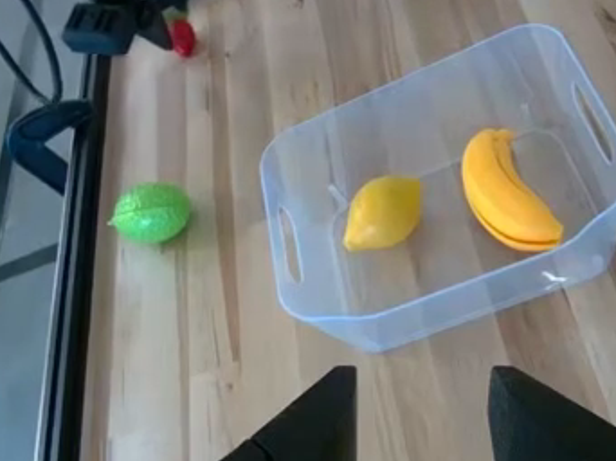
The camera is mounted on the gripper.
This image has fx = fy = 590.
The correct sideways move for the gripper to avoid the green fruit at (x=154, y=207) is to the right.
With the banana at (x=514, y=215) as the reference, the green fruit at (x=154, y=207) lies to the left in the picture.
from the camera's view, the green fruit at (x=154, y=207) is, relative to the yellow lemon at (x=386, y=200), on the left.
